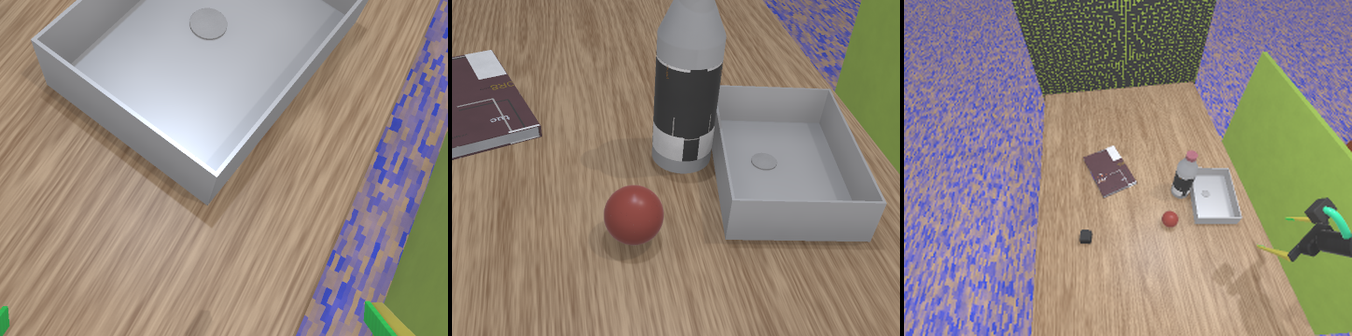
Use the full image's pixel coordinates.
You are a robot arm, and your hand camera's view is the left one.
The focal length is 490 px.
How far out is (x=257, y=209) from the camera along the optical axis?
11.49 inches

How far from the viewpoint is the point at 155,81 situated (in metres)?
0.31

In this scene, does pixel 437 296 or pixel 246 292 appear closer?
pixel 246 292

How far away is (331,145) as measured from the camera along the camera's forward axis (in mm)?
315

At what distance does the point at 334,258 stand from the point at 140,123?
88.1cm

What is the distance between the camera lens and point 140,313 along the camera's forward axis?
0.26 metres

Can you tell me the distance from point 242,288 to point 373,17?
0.712 ft

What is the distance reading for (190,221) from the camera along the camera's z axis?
283 millimetres

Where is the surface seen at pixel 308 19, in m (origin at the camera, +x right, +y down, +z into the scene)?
(0.059, -0.103, 0.347)

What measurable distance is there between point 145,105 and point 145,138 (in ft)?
0.14

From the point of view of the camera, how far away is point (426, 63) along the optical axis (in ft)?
4.26

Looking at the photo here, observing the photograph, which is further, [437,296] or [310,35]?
[437,296]

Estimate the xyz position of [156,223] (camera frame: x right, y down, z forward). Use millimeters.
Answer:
(-39, 32, 280)

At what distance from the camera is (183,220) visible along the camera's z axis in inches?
11.14

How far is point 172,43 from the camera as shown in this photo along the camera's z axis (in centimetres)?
32.5

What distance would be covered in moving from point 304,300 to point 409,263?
0.82 meters

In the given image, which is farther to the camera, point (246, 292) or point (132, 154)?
point (132, 154)

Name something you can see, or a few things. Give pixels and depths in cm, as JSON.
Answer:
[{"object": "coin", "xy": [208, 23], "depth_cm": 33.2}, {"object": "tray", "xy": [189, 74], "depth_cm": 31.7}]
